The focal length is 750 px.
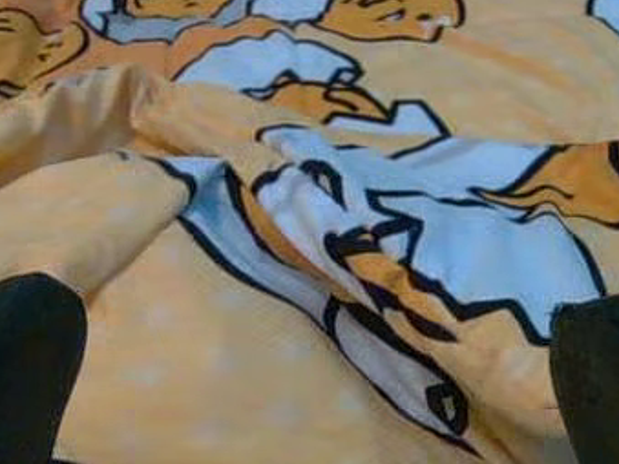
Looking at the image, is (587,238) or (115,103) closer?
(587,238)

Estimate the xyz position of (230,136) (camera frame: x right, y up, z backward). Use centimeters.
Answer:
(-4.0, 4.8, -38.0)

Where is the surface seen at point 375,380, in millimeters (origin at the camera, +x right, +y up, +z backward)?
(25, -57, -285)

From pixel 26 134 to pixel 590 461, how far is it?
0.353 m

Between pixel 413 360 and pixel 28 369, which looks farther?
pixel 413 360

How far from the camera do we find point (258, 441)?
26.8 centimetres

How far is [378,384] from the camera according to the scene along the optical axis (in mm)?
285

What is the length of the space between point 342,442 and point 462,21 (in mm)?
387

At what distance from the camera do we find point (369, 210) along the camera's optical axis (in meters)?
0.305

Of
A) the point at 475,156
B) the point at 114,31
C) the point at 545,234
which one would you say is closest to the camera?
the point at 545,234

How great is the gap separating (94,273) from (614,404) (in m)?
0.247

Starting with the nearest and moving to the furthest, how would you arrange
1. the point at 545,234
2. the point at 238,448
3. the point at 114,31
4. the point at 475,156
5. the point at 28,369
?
the point at 28,369 → the point at 238,448 → the point at 545,234 → the point at 475,156 → the point at 114,31

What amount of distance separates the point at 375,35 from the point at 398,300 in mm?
334

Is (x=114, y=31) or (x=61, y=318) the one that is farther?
(x=114, y=31)

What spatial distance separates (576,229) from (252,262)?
136mm

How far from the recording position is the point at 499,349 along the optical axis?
245 mm

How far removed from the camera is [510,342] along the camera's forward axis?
0.245 metres

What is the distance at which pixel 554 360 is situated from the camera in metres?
0.107

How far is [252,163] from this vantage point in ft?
1.141

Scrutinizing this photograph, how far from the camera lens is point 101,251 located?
0.309 meters

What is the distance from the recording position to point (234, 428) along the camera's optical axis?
26.9 cm

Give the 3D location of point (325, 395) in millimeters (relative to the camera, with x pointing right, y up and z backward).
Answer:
(6, -61, -276)

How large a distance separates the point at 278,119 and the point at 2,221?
0.490ft
